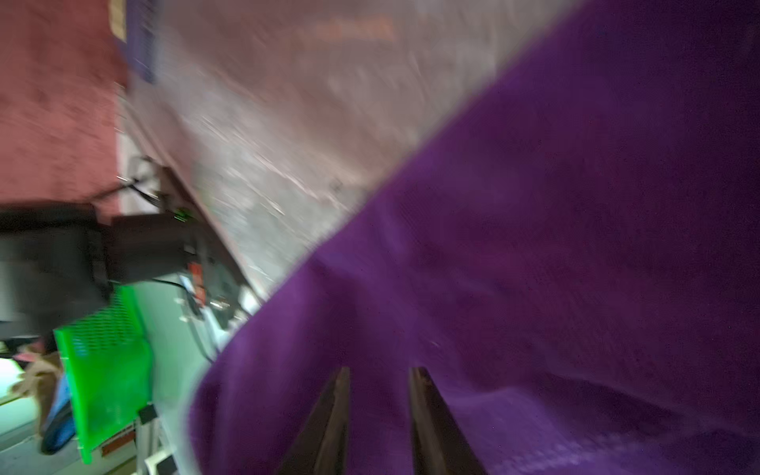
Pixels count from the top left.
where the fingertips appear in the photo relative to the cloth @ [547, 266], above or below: below
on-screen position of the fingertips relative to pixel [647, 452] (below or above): above
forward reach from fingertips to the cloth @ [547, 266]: 1.9 cm
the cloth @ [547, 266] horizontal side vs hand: right
